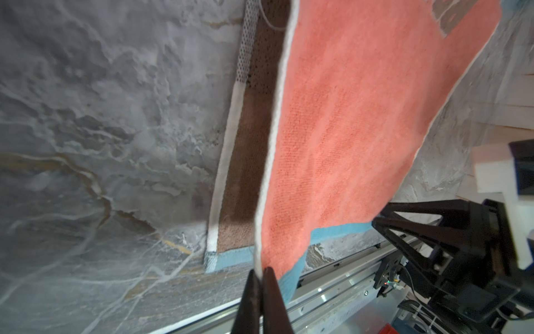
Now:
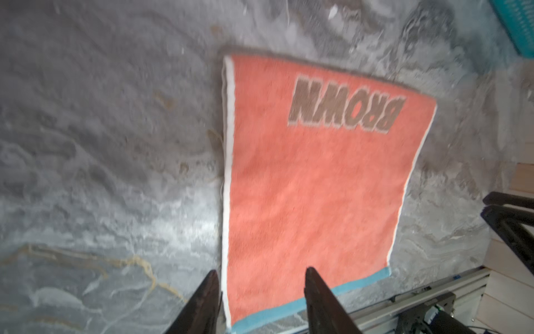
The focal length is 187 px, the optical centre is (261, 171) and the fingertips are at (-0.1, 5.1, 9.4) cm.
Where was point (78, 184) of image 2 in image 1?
out of view
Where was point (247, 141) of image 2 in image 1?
out of view
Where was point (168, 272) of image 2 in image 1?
[135, 194]
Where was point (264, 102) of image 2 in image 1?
out of view
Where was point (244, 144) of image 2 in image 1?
out of view
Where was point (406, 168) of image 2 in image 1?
[439, 101]
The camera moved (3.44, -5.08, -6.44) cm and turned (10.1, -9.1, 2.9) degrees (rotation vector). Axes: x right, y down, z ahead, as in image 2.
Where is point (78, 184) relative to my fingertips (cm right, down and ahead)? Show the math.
In image 1: out of view, so can't triangulate
Depth ≈ 12.3 cm
Right of the camera ≈ -12.1 cm
Down from the camera ≈ 0.7 cm
Offset = (right, down, depth) - fingertips = (-12.1, 0.7, 12.3) - (-0.1, 5.1, 9.4) = (-12.0, -4.4, 2.9) cm
Would the fingertips close on that exact spot? no
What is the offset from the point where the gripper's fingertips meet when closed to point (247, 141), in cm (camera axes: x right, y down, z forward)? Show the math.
In image 1: out of view, so can't triangulate
Depth ≈ 15.6 cm
Right of the camera ≈ -1.2 cm
Down from the camera ≈ -2.3 cm
Offset = (right, down, depth) - fingertips = (-1.2, -2.3, 15.6) - (-0.1, 5.1, 9.4) = (-1.1, -7.4, 6.2) cm
Would the fingertips close on that exact spot? no
